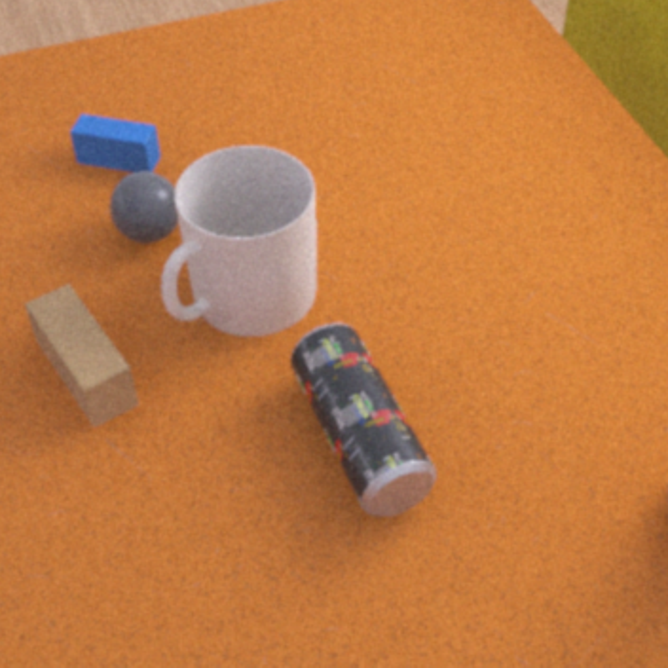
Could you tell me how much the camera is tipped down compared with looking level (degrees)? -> about 49°
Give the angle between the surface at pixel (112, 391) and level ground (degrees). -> about 90°
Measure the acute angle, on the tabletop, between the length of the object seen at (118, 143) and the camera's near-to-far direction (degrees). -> about 75°
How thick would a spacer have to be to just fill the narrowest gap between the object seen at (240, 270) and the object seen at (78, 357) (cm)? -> about 4.6 centimeters
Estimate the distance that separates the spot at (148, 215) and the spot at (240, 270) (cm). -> about 12.3 centimeters
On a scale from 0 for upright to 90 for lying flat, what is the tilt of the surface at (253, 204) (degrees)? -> about 1°
